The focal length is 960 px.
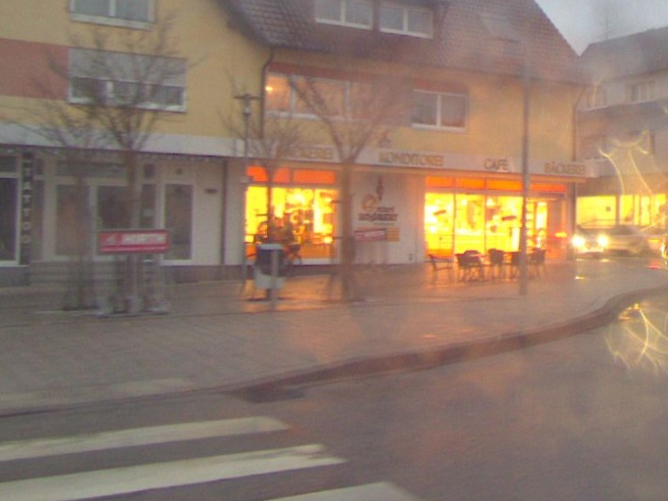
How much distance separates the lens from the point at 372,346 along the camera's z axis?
950 centimetres

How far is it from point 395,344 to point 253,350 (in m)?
1.37

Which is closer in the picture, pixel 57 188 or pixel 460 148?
pixel 57 188

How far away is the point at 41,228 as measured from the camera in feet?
88.6

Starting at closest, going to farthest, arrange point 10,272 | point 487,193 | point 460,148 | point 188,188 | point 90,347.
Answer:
1. point 90,347
2. point 10,272
3. point 188,188
4. point 460,148
5. point 487,193

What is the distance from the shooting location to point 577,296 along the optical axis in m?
14.6

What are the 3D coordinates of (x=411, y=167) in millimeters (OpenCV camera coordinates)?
(2531, -2517, 30744)

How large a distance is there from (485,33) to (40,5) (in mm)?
14303

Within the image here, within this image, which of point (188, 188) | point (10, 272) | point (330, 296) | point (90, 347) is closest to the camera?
point (90, 347)

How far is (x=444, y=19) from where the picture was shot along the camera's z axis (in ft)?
106

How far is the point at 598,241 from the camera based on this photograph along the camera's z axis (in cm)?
3886

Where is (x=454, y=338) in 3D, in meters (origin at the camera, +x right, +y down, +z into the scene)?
(1.29, 0.89, 10.18)

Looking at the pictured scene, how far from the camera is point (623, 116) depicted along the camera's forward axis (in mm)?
49206

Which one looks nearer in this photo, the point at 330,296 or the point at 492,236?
the point at 330,296

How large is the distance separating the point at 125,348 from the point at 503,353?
12.2ft

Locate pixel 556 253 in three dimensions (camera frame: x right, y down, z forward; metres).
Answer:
(7.77, 0.14, 32.74)

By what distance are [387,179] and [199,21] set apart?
23.8ft

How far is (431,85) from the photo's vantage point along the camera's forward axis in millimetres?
31086

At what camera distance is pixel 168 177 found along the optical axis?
2767 centimetres

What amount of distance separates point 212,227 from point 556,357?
64.4ft

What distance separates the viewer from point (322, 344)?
32.1ft

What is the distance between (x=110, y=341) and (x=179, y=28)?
60.4ft

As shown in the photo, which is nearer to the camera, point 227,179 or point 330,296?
point 330,296
